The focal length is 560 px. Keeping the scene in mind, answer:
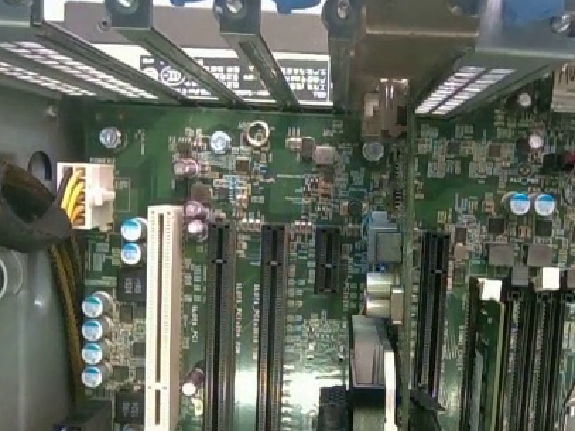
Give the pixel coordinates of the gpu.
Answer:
(375, 382)

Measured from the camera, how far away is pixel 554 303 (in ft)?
0.674

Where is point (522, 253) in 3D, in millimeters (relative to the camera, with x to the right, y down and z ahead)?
(91, 15, 207)

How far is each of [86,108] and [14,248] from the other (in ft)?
0.237

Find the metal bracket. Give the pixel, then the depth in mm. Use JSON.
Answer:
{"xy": [420, 21], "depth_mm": 97}

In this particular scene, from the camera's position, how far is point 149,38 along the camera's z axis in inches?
4.61

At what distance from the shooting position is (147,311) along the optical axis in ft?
0.698

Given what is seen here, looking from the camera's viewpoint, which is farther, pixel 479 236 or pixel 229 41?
pixel 479 236

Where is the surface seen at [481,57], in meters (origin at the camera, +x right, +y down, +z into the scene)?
(0.038, -0.031, 0.107)

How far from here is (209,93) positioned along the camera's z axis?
0.194 metres

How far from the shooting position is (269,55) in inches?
5.09

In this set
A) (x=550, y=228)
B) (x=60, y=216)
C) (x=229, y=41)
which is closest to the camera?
(x=229, y=41)

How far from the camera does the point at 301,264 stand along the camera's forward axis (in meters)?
0.216

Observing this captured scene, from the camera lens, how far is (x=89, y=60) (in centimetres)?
14.4

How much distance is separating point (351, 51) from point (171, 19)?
0.036 metres

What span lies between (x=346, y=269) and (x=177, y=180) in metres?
0.073

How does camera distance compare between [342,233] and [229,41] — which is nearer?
[229,41]

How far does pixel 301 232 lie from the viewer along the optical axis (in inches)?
8.50

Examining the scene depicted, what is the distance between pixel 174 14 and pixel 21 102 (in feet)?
0.359
